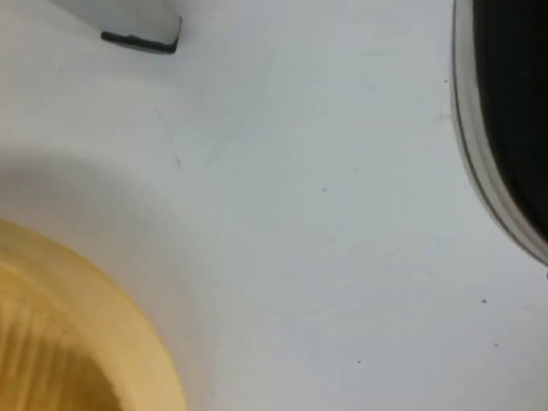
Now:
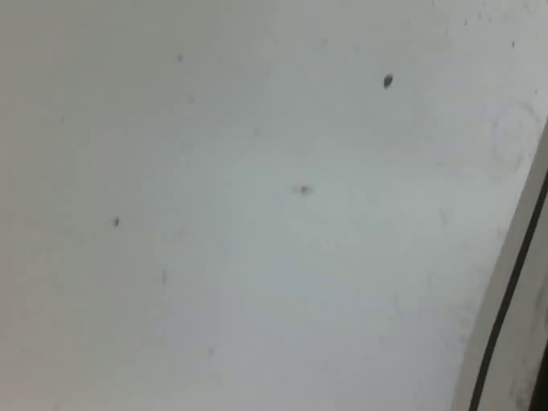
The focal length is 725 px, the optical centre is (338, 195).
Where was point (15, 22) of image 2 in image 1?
[321, 258]
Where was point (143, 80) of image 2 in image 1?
[447, 321]
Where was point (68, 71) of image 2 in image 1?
[370, 309]
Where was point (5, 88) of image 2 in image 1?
[305, 326]
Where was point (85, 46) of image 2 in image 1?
[389, 283]
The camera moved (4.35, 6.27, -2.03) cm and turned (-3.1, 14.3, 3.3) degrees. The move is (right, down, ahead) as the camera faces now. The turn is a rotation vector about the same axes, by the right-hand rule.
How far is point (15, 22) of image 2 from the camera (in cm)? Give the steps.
In image 1: (321, 258)
Lens distortion: small
Corrected for the turn = (321, 258) rotated by (3.1, -14.3, -3.3) degrees = (138, 226)
Parallax in y = 226 - 22 = 204 px
Pixels from centre = 226 - 195 = 31 px
Depth = (focal length * move down - pixels from centre * move ahead) / parallax = (725 * 6.27 - 31 * (-2.03)) / 204 = (4545.75 - (-62.93)) / 204 = 4608.68 / 204 = 22.6 cm
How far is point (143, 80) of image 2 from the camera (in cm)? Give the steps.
In image 1: (447, 321)
Lens distortion: small
Corrected for the turn = (447, 321) rotated by (3.1, -14.3, -3.3) degrees = (271, 279)
Parallax in y = 279 - 80 = 199 px
Pixels from centre = 279 - 195 = 84 px
Depth = (focal length * move down - pixels from centre * move ahead) / parallax = (725 * 6.27 - 84 * (-2.03)) / 199 = (4545.75 - (-170.52)) / 199 = 4716.27 / 199 = 23.7 cm
